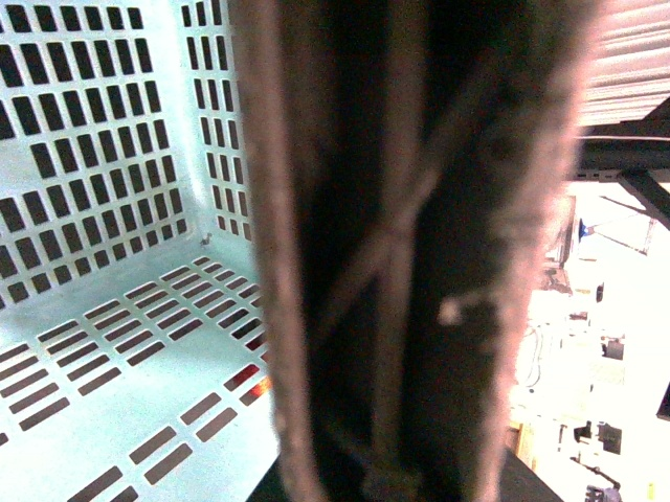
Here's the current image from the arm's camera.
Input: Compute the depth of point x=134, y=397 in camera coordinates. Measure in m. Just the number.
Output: 0.238
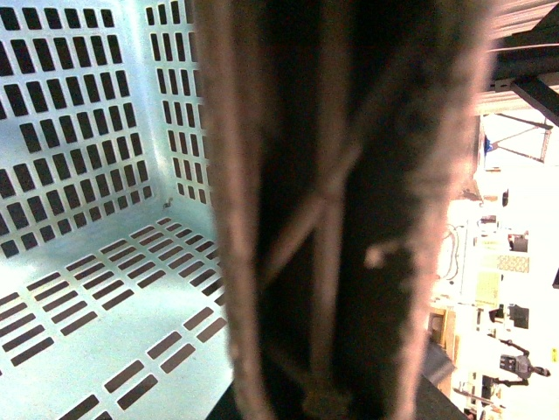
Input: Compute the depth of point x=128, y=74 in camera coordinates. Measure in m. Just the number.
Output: 0.283
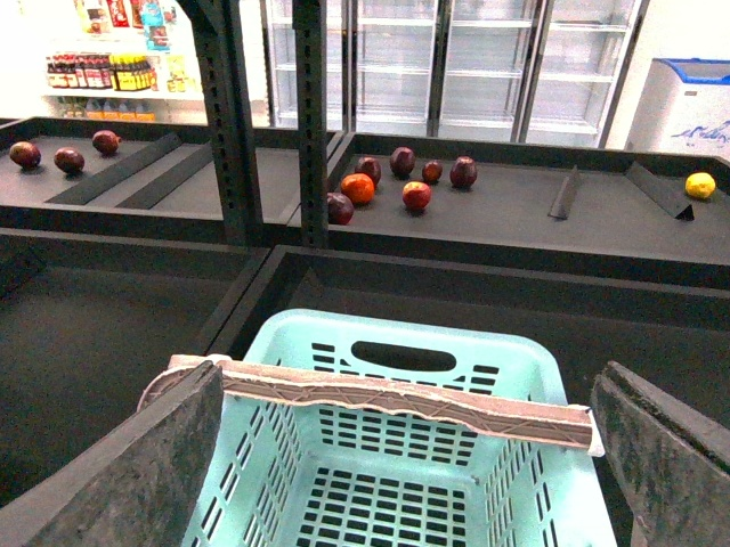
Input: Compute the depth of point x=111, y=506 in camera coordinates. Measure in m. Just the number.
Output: 0.066
